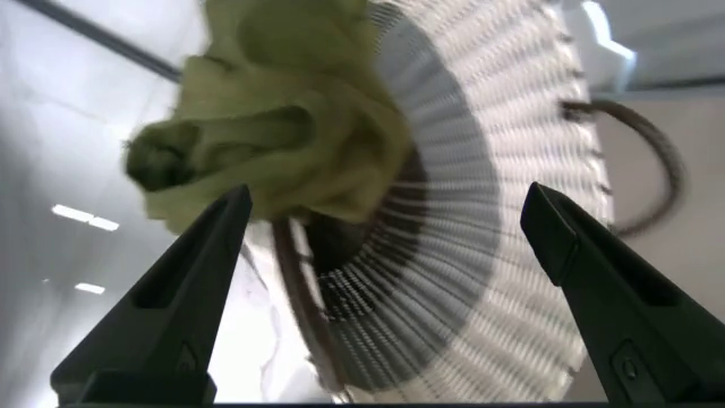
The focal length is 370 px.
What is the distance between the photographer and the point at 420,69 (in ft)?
1.517

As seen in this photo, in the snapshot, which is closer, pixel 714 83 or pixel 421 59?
pixel 421 59

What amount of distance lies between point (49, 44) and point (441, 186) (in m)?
0.591

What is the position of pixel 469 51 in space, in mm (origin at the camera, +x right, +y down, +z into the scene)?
(118, -163, 393)

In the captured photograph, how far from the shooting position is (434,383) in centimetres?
46.8

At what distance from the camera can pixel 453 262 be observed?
55.3cm

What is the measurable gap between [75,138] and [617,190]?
3.662 feet

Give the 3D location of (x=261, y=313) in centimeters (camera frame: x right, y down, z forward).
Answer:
(-18.4, 20.5, 67.7)

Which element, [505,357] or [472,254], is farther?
[472,254]

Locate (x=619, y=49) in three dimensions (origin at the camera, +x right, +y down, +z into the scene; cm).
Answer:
(72.4, -42.9, 100.9)

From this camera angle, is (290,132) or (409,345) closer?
(290,132)

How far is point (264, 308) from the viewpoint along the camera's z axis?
26.78 inches

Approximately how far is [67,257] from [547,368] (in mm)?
655

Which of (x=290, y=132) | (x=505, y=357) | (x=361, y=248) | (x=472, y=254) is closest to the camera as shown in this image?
(x=290, y=132)

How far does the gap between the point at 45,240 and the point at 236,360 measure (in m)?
0.357

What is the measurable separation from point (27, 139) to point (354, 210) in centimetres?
54.0

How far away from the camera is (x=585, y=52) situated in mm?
1044

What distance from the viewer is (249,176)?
0.570 ft

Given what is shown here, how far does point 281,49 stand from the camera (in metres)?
0.179

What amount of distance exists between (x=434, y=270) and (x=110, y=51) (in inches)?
22.91

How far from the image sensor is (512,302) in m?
0.458

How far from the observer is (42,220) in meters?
0.510

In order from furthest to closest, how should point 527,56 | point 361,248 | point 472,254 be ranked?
point 361,248 → point 472,254 → point 527,56
